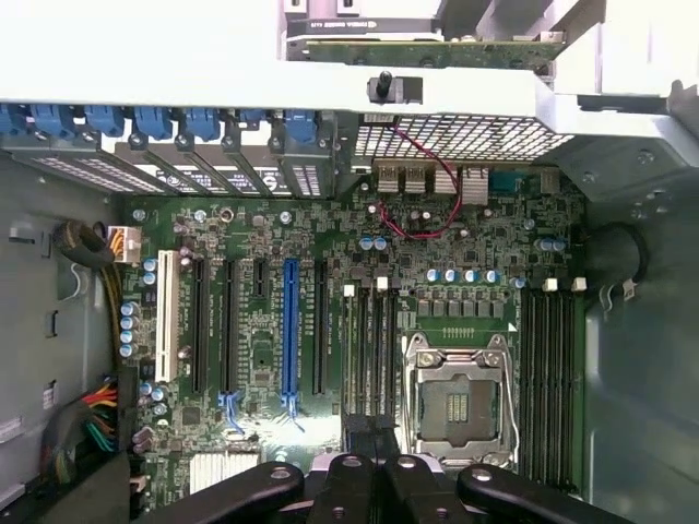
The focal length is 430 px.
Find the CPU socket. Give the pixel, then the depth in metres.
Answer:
(458, 404), 0.298 metres

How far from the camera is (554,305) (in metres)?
0.30

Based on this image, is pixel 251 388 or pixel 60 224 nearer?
pixel 60 224

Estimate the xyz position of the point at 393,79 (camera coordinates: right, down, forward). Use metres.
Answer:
(0.016, -0.066, 0.151)

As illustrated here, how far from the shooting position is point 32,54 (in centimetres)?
14.4

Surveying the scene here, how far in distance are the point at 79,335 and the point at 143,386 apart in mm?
55

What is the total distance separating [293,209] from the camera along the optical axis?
0.985 feet

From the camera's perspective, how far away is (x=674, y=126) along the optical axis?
0.560 ft

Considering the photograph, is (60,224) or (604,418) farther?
(604,418)

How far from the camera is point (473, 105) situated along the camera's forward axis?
0.15 m

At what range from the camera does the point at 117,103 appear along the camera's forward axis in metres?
0.15

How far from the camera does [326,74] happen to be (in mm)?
149

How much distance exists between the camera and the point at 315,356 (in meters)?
0.29

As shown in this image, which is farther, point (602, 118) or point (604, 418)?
point (604, 418)

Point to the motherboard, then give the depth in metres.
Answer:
[263,361], 0.296 metres

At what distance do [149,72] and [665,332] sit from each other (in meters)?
0.28

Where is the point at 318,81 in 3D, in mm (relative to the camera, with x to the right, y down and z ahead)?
(-11, -65, 149)

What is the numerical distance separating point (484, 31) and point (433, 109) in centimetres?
21.5

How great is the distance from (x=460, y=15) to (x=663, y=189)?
18.3 cm
